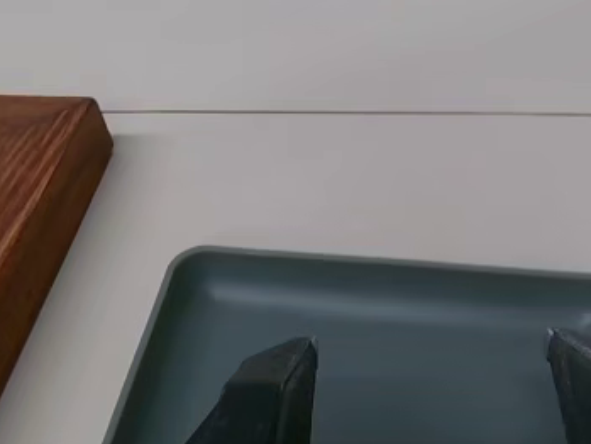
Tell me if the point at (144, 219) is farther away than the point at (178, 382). yes
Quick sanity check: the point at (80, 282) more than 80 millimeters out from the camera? yes
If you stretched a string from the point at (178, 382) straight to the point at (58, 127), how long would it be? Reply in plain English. Roughly 74 millimeters.
